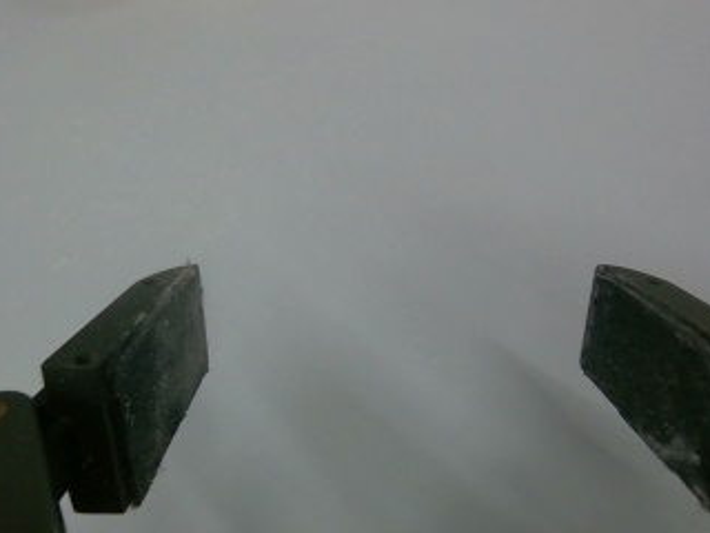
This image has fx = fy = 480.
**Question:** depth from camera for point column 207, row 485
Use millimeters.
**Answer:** Looks like 110 mm.

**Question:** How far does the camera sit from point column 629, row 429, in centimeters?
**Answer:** About 11 cm from the camera.

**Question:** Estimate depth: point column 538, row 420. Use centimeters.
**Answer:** Approximately 11 cm.

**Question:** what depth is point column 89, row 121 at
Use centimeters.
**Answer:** Estimated at 20 cm.

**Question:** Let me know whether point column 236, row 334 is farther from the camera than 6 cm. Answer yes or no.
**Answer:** Yes

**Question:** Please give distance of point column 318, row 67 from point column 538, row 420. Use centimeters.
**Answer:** roughly 16 cm

